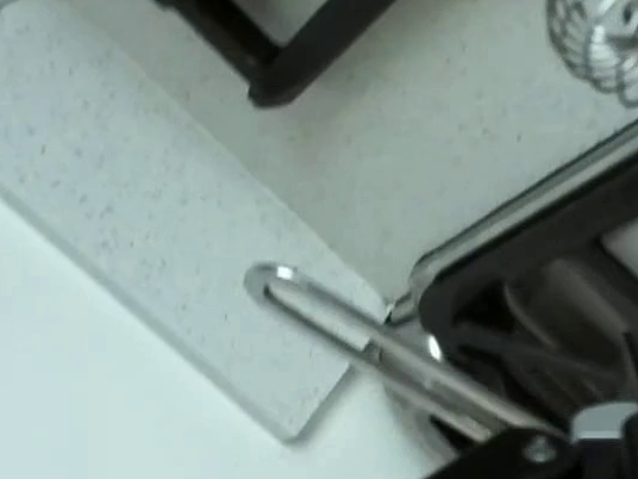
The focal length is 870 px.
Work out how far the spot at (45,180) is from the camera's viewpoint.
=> Roughly 17.2 in.
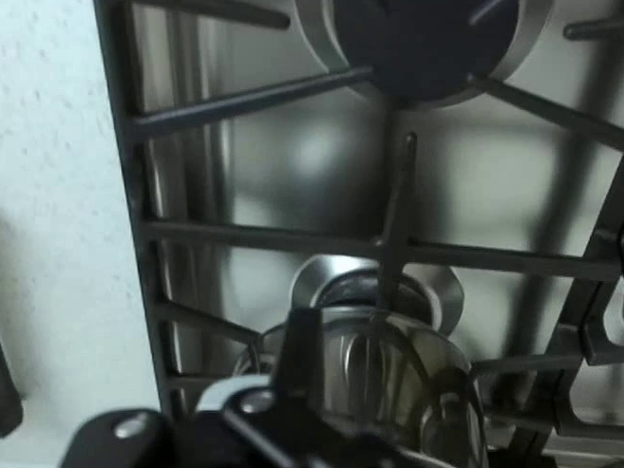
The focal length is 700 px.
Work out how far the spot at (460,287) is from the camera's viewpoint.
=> Roughly 17.8 in.
